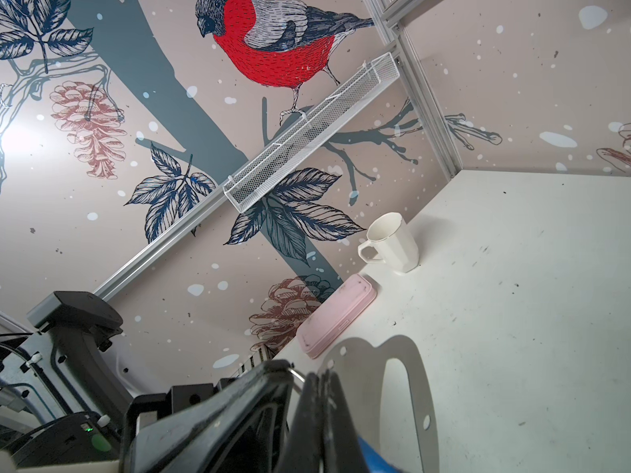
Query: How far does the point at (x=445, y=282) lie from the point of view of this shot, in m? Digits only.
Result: 0.515
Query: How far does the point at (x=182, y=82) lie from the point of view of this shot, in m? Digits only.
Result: 0.558
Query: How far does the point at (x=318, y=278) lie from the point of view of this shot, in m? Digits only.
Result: 0.756
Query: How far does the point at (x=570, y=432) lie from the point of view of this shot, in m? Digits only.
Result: 0.282
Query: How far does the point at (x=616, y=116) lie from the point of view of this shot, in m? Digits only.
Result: 0.432
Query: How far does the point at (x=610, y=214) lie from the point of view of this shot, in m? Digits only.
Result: 0.411
